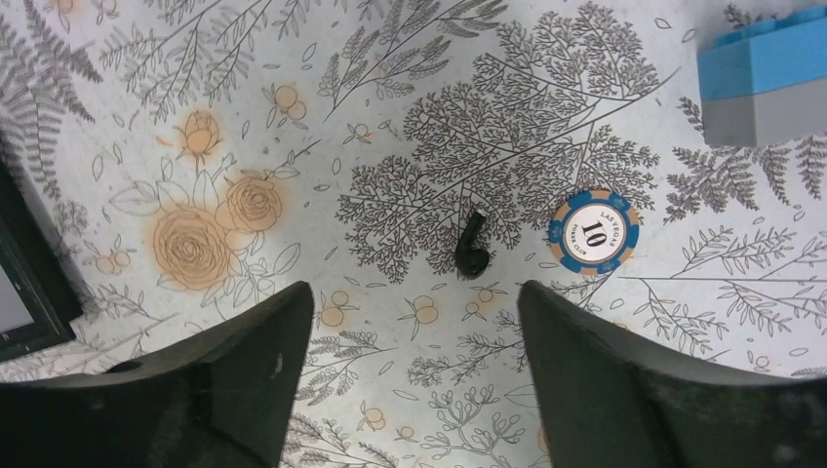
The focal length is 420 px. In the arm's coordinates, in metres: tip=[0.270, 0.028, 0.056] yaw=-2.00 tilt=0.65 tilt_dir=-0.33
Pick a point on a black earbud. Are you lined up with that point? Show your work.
Black earbud: pixel (472, 257)
Going straight down, the gripper lands at: (424, 251)
Gap right in the picture ≈ 0.023 m
Gap up in the picture ≈ -0.002 m
Picture right, in the arm's axes = (cos(yaw), sin(yaw)) = (cos(-2.00), sin(-2.00)) = (-0.416, -0.909)
Picture up, in the arm's axes = (-sin(yaw), cos(yaw)) = (0.909, -0.416)
Move = gap right × picture right + gap up × picture up = 0.023 × (-0.416, -0.909) + (-0.002) × (0.909, -0.416) = (-0.011, -0.020) m
Target = tip + move = (0.270, 0.028) + (-0.011, -0.020) = (0.259, 0.008) m
Length of the move = √((-0.011)² + (-0.020)²) = 0.023 m
Lined up (within 0.02 m)? 0.023 ≥ 0.02, so no
